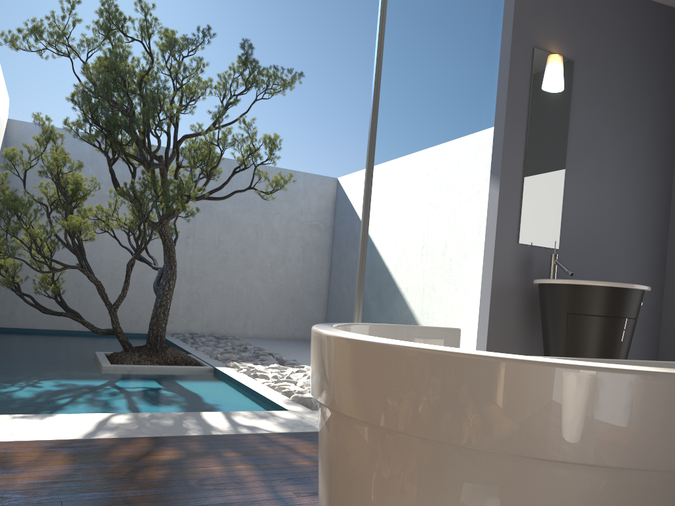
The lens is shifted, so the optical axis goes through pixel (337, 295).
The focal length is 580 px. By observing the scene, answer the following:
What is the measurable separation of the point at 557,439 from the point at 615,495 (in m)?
0.12

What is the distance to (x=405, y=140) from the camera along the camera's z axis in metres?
3.51

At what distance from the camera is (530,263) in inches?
151

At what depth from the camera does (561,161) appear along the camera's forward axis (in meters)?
3.90

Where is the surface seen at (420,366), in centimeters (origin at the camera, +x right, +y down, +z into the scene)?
(12, 11, 86)

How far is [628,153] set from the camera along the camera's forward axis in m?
4.20

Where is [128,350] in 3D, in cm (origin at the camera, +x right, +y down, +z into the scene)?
(-202, 54, 564)

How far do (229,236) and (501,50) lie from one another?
19.5ft

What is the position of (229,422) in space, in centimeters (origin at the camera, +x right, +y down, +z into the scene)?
(-62, 73, 336)

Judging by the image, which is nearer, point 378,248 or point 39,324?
point 378,248

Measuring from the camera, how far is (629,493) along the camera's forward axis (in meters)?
0.80

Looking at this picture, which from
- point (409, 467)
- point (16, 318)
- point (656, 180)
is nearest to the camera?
point (409, 467)

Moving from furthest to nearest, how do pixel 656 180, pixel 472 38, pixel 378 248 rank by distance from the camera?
pixel 656 180 → pixel 472 38 → pixel 378 248

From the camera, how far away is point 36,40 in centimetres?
475

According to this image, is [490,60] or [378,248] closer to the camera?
[378,248]

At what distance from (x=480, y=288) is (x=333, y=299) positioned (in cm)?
586

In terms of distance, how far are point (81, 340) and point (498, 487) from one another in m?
7.46

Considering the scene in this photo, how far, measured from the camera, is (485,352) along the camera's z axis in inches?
32.8

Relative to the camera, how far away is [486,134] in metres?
3.78

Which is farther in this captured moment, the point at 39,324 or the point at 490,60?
the point at 39,324

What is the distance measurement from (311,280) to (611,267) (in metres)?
5.98

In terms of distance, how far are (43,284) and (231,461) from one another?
3.80m

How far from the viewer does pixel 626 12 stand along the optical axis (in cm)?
414
